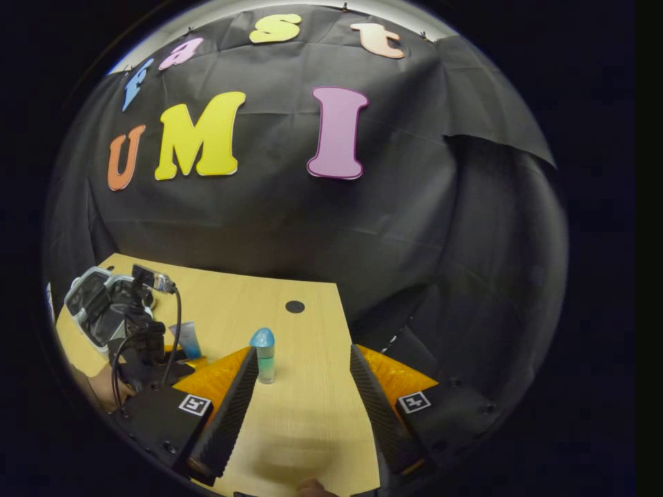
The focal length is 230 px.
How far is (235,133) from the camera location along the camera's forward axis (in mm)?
516

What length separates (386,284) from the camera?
773 millimetres

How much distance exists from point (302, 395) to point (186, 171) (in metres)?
0.769

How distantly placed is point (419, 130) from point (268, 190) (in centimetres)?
54.6

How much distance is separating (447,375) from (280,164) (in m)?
0.974

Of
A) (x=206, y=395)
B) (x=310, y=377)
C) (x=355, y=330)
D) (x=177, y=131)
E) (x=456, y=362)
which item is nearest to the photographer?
(x=206, y=395)

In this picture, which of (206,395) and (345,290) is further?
(345,290)

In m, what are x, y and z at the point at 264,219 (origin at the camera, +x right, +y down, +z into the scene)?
(-0.203, -0.103, 0.638)

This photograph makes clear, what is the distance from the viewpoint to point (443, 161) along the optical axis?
0.628 metres

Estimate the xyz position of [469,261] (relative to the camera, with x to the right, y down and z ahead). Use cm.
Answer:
(45.9, 4.8, 61.5)

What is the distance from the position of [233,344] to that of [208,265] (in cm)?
39.2

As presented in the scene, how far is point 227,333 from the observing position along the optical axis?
0.457 meters

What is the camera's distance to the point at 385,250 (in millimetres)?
716

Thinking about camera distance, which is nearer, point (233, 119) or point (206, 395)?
point (206, 395)

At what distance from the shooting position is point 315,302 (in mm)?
627

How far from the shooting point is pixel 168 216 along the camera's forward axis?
61.0 centimetres

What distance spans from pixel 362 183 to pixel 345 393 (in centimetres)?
61.4

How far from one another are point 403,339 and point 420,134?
3.006ft

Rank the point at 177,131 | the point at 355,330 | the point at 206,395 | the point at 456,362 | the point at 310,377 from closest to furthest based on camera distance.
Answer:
the point at 206,395
the point at 310,377
the point at 177,131
the point at 456,362
the point at 355,330

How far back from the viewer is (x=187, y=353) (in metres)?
0.285

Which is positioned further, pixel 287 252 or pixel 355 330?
pixel 355 330

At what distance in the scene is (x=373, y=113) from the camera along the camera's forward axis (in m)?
0.530

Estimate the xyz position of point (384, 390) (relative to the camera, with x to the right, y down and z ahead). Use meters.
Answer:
(0.028, 0.077, 0.082)
